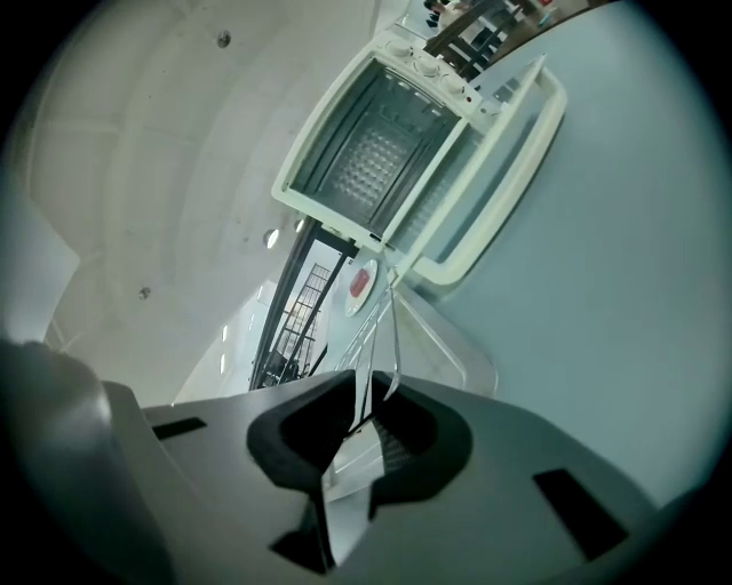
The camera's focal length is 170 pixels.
**Compute the depth difference, pixel column 215, row 229 minus pixel column 395, row 248.**
Approximately 2.50 m

**What's the spatial distance between pixel column 238, row 198 and pixel column 403, row 144?**
Approximately 4.25 m

**Need to know if pixel column 206, row 289 is further from the camera than pixel column 403, row 144.**
Yes

